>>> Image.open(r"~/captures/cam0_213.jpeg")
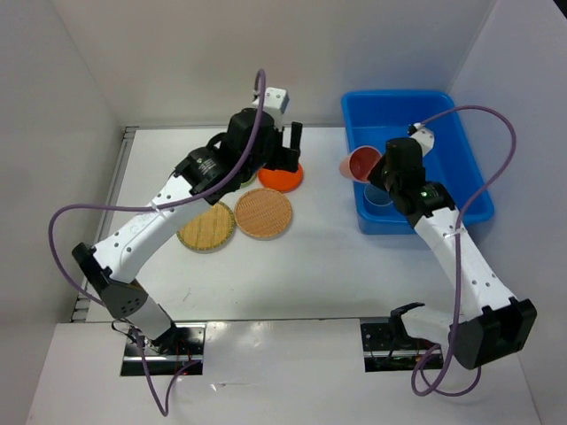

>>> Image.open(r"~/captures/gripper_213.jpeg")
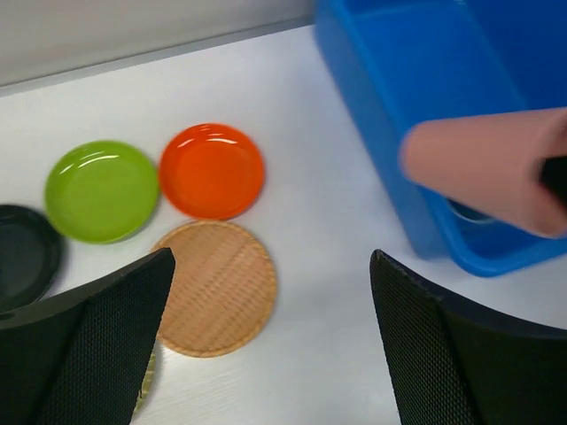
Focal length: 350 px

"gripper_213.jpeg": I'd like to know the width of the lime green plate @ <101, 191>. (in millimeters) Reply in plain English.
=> I'd estimate 153 millimeters.
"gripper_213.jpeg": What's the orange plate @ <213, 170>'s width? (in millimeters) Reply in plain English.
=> Close to 150 millimeters.
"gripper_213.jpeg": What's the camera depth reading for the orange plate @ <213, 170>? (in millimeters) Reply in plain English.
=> It's 513 millimeters away.
